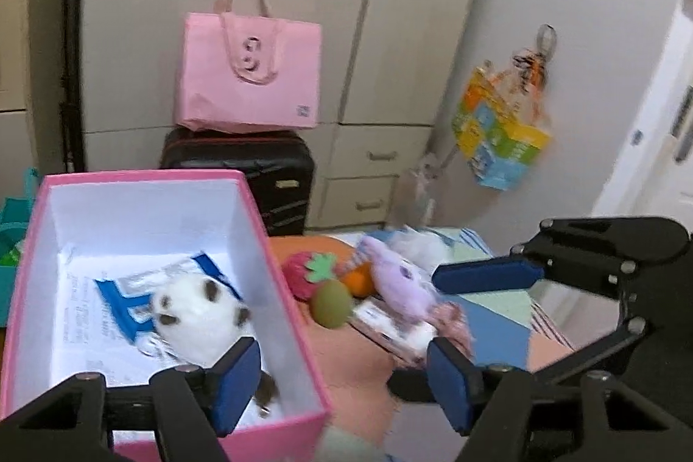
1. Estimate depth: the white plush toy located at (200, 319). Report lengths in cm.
34.7cm or so.
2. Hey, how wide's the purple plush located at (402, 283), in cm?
Maybe 4.8cm.
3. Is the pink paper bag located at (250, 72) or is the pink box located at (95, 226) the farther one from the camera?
The more distant is the pink paper bag.
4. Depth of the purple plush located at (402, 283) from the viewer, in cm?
Approximately 44.0cm.
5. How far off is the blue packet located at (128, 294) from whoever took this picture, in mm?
The depth is 402mm.
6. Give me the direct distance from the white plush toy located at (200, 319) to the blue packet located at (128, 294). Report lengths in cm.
Approximately 10.7cm.
